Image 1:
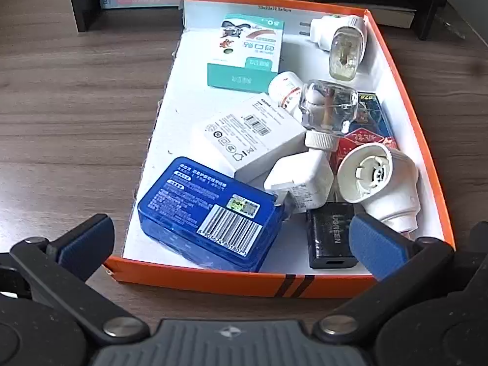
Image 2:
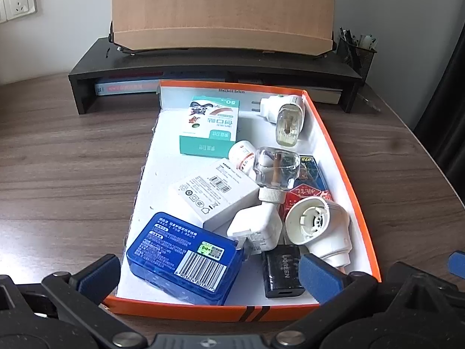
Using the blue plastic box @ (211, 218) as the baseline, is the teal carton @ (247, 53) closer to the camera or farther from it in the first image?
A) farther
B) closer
A) farther
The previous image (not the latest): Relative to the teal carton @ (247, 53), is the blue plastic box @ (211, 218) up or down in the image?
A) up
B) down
B) down
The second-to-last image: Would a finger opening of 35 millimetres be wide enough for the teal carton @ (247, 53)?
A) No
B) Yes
A) No
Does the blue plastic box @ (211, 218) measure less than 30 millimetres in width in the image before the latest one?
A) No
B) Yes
A) No
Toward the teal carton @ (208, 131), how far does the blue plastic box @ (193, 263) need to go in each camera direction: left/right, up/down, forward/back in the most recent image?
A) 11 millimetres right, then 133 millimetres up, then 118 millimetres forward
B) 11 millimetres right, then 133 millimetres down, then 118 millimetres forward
A) 11 millimetres right, then 133 millimetres up, then 118 millimetres forward
